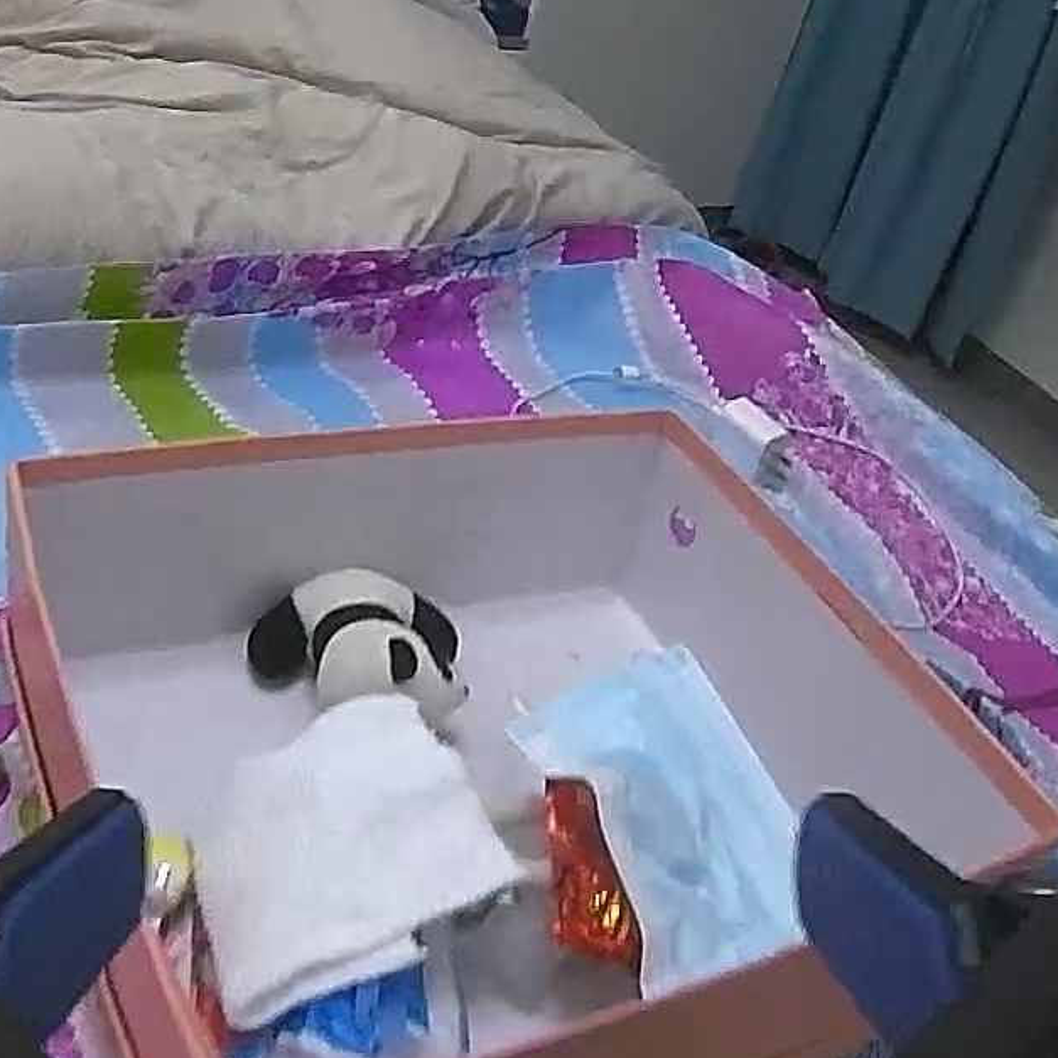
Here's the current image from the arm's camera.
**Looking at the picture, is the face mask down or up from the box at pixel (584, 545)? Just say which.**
Down

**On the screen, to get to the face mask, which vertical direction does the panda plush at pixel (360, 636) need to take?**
Down

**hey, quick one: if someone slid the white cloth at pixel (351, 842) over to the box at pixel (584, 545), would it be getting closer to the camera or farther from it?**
Farther

